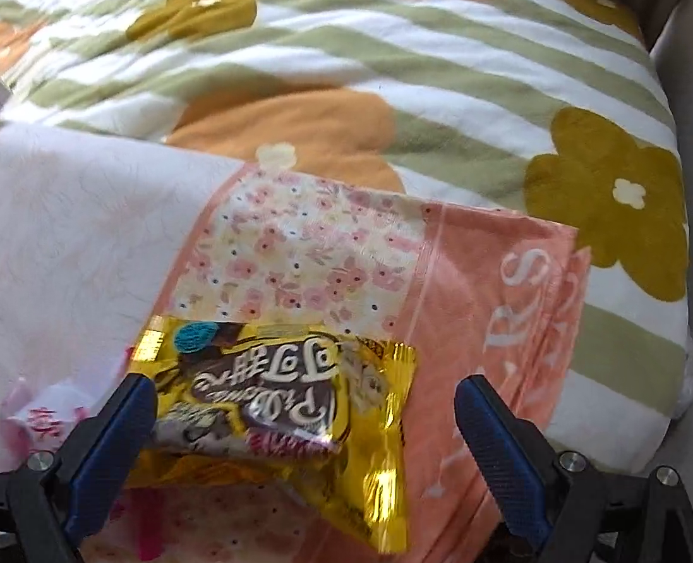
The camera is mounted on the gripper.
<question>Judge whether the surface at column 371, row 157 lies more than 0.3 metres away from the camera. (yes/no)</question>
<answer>yes</answer>
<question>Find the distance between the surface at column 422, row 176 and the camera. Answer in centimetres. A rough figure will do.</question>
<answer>Roughly 40 centimetres from the viewpoint.</answer>
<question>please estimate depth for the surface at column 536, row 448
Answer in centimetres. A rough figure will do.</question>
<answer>About 8 centimetres.</answer>
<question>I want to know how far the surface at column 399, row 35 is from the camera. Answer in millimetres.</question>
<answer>The depth is 463 millimetres.</answer>
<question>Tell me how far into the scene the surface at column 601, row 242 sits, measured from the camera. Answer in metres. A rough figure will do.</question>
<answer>Roughly 0.36 metres.</answer>
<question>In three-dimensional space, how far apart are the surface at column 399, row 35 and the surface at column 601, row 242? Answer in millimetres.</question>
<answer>Best guess: 376 millimetres.</answer>
